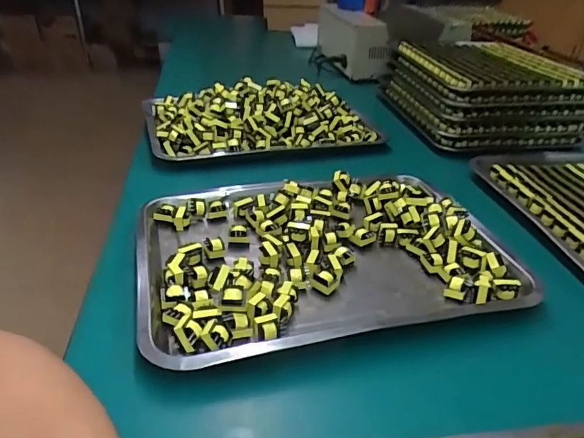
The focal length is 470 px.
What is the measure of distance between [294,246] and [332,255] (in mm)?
41

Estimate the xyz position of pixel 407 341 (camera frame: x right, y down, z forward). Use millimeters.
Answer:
(99, 105, 396)

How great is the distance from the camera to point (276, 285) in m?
0.45

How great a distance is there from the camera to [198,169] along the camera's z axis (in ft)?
2.27

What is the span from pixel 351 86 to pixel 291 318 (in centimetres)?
89.1

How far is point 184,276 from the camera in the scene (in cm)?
44.6

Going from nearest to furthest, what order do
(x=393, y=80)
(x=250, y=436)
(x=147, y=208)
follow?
(x=250, y=436) < (x=147, y=208) < (x=393, y=80)

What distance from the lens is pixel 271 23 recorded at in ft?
6.12

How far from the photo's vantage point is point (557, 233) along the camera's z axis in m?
0.56

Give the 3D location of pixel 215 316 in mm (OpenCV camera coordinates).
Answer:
(-65, 83, 397)

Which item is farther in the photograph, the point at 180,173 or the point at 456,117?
the point at 456,117

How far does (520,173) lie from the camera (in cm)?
66.4

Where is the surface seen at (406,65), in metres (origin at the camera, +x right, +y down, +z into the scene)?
(0.236, -0.316, 0.959)

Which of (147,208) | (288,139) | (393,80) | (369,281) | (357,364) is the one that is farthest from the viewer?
(393,80)

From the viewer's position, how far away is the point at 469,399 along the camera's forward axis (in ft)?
1.34

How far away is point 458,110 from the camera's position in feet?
2.51

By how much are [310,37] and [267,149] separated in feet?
3.42

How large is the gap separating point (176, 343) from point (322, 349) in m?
0.12

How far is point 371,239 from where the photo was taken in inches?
21.10

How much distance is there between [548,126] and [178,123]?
2.039 ft

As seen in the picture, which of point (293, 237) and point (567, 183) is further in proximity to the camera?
point (567, 183)

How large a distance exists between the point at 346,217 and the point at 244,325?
22.7 centimetres
